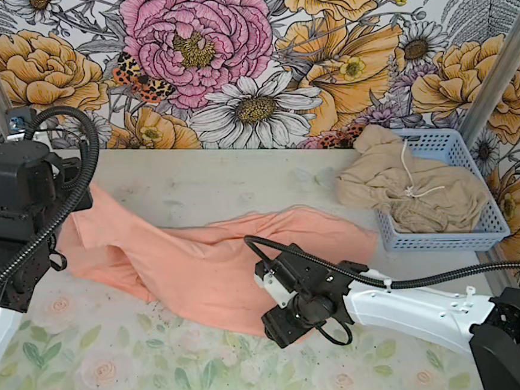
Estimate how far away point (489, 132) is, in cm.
115.0
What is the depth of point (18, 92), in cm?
112.7
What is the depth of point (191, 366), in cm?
87.4
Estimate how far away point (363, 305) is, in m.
0.600
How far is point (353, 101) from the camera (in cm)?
115.1
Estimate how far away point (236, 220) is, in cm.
108.7
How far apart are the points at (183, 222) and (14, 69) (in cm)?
53.7
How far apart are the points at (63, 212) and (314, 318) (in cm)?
46.0
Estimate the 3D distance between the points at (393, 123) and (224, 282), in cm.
63.0
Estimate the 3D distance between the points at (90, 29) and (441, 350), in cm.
98.7
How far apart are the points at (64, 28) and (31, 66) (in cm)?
13.8
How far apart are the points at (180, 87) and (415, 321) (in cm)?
78.2
